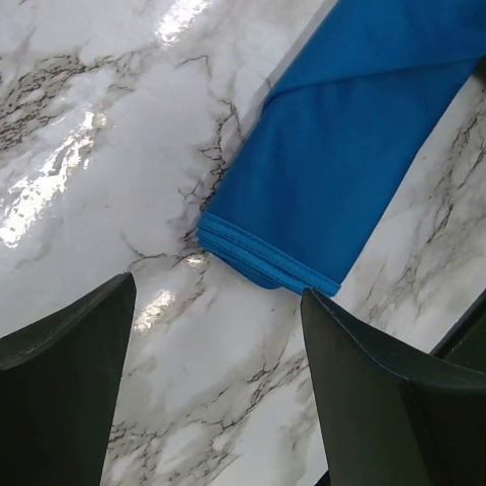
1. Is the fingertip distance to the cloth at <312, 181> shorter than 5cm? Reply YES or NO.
NO
